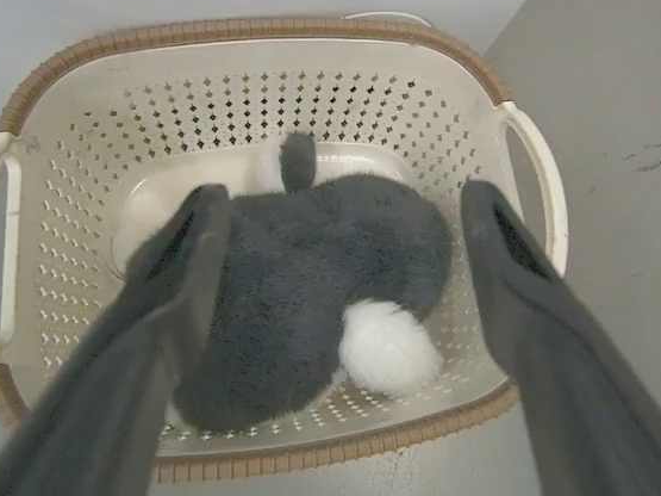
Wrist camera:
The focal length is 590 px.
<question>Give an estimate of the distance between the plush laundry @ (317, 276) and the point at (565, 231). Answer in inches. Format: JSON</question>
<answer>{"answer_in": 5.5}</answer>
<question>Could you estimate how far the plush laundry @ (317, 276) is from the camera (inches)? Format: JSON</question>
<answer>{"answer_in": 13.6}</answer>
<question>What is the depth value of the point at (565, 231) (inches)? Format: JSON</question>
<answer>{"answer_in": 12.2}</answer>
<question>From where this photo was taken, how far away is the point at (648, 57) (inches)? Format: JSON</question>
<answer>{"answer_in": 21.4}</answer>
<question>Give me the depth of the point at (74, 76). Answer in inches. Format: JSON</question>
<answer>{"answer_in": 12.9}</answer>
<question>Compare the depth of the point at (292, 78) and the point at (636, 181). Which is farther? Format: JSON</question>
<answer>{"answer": "point at (636, 181)"}</answer>
